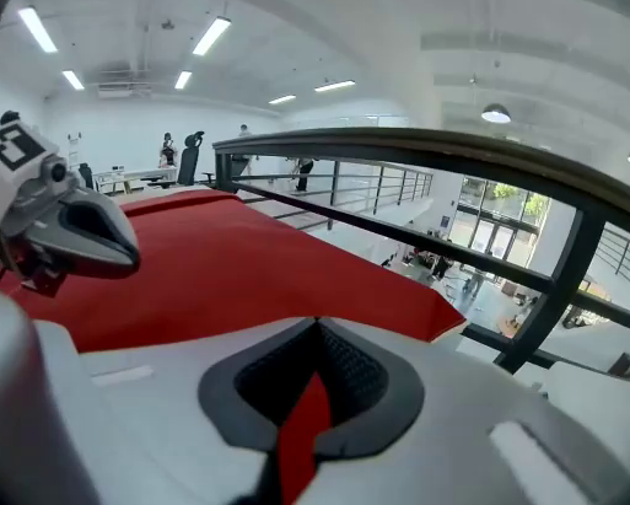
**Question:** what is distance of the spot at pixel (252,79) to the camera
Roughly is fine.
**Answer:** It's roughly 446 centimeters from the lens.

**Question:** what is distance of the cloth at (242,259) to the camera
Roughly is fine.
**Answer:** It's roughly 33 centimeters from the lens.

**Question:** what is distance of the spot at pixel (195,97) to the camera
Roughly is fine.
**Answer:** It's roughly 405 centimeters from the lens.

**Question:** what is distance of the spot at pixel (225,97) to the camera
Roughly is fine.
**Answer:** It's roughly 456 centimeters from the lens.

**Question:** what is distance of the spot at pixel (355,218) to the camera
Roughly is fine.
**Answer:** It's roughly 49 centimeters from the lens.

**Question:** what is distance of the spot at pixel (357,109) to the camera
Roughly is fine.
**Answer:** It's roughly 442 centimeters from the lens.

